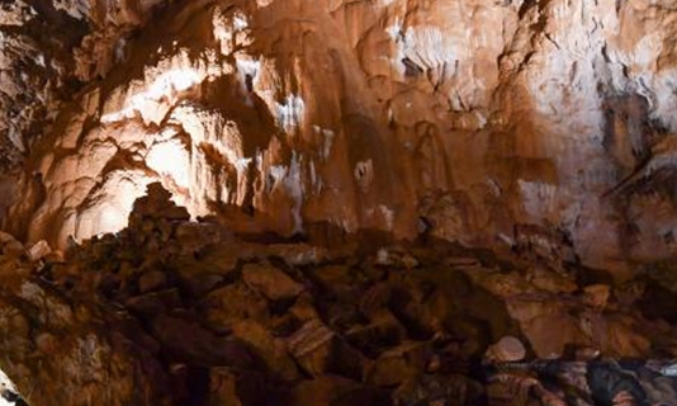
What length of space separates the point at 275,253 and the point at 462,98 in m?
4.28

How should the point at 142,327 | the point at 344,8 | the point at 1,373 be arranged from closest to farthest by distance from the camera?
the point at 1,373 < the point at 142,327 < the point at 344,8

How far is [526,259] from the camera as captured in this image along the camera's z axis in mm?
12188

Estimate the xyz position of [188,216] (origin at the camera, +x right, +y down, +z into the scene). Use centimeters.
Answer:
(-273, 23, 1227)

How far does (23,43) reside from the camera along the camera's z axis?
14.6m

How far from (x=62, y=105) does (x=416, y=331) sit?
9.40m

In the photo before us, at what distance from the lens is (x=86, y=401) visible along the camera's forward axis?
6309mm

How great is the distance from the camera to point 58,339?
6.68 metres

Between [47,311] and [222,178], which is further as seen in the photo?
[222,178]

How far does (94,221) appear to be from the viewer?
12274 millimetres

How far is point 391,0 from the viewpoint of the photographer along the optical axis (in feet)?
43.5

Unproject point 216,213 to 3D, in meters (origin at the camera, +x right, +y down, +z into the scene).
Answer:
(-2.24, 0.19, 12.41)

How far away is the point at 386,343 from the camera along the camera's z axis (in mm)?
9785

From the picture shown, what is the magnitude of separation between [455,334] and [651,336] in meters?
2.44

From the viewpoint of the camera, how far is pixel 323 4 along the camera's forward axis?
13.6 m

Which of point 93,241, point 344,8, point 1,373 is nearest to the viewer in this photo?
point 1,373

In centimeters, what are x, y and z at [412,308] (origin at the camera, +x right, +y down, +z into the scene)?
(106, 164, 1086)

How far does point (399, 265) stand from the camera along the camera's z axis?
462 inches

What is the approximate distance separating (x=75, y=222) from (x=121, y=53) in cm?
410

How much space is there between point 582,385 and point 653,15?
7361 millimetres

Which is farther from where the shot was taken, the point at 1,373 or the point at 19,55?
the point at 19,55

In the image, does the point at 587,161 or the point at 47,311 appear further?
the point at 587,161

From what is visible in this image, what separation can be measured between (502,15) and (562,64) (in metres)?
1.42
